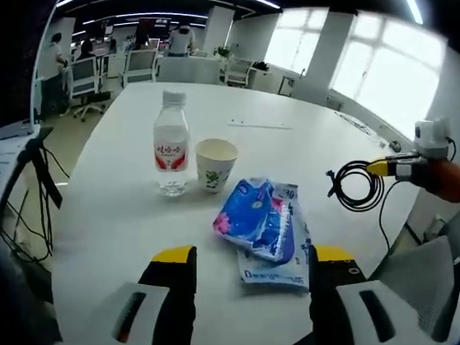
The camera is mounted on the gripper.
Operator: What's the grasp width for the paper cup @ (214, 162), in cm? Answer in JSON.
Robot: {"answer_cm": 6.1}
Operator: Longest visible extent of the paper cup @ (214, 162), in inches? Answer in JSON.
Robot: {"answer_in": 3.8}
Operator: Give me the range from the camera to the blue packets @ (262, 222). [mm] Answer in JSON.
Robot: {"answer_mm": 246}
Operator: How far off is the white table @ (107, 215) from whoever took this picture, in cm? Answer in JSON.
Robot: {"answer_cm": 19.9}
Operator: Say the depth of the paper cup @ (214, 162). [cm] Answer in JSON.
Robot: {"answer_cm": 26.2}
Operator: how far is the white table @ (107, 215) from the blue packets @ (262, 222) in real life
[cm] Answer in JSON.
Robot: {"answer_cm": 25.2}
